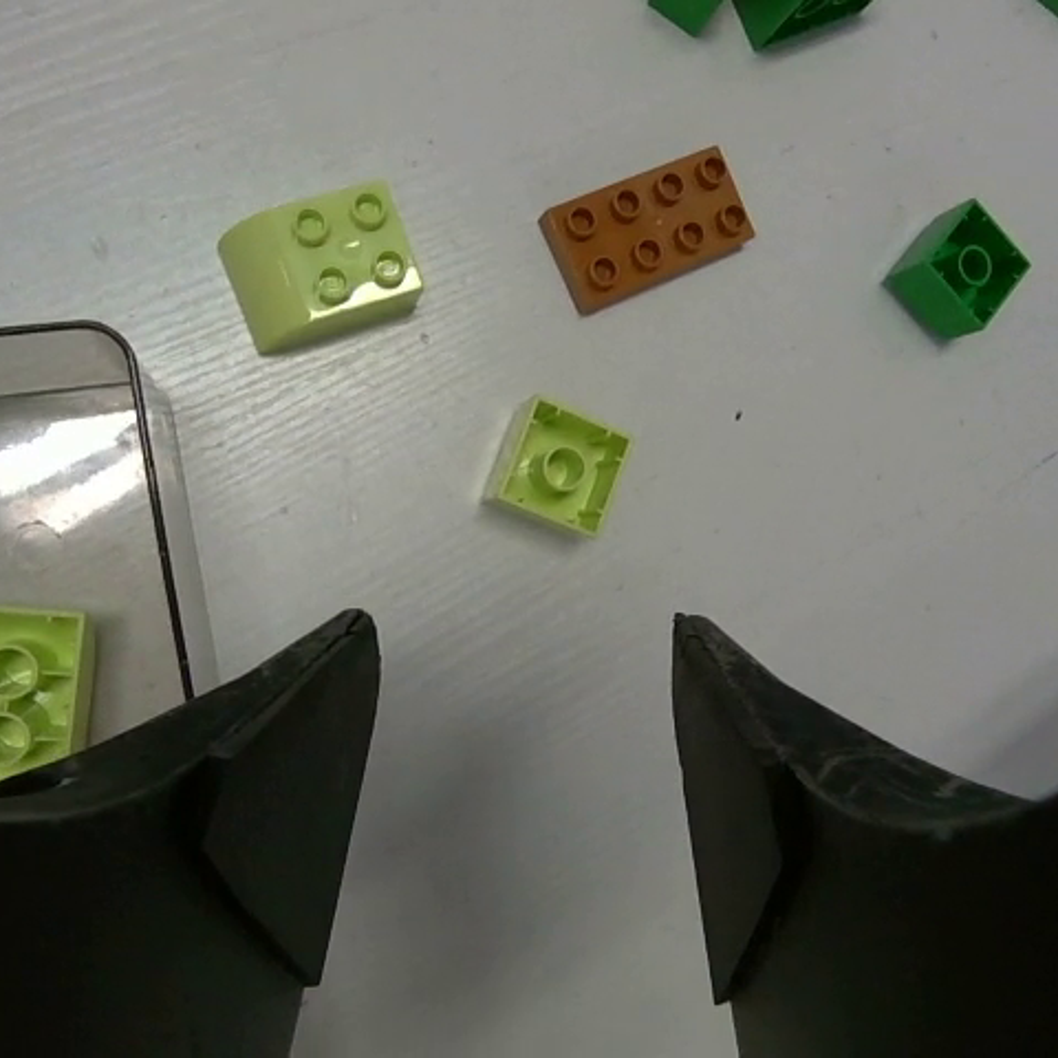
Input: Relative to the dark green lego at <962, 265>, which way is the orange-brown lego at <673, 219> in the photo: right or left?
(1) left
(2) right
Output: 1
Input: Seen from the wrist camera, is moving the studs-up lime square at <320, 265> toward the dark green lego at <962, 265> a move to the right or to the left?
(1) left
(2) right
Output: 2
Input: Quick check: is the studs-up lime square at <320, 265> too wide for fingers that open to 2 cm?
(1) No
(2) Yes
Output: 2
